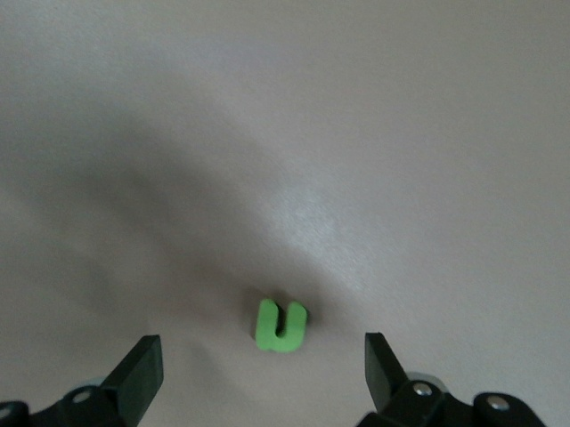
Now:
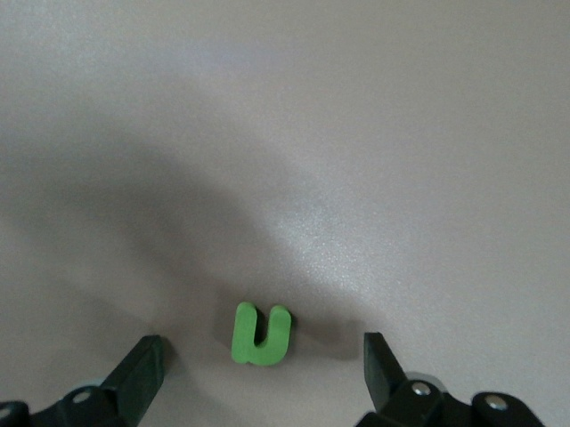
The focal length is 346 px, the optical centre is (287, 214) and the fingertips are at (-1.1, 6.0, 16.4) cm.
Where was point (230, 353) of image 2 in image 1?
[253, 341]
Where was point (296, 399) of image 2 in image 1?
[309, 379]
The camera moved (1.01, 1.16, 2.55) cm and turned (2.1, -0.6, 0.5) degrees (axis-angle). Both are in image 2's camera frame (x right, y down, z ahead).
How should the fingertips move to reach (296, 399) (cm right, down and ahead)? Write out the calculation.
Same point in image 1: (309, 379)
Lens distortion: small
With the camera's turn undone = (309, 379) rotated by (-2.1, 0.6, -0.5) degrees = (315, 395)
Disparity in x = 315 - 296 = 19 px
Pixels from centre = 315 - 287 = 28 px
Depth = (focal length × move right - pixels from centre × move ahead) / disparity = (346 × 1.01 - 28 × 2.55) / 19 = (349.46 - 71.4) / 19 = 278.06 / 19 = 14.6 cm
Right of the camera = (x - centre x) × depth / focal length = (296 - 287) × 14.6 / 346 = 0.4 cm
Down from the camera = (y - centre y) × depth / focal length = (399 - 214) × 14.6 / 346 = 7.8 cm
From the fingertips = (right, down, depth) - fingertips = (0.4, 7.8, 14.6) - (-1.1, 6.0, 16.4) = (1.5, 1.8, -1.8) cm
Between the fingers? maybe
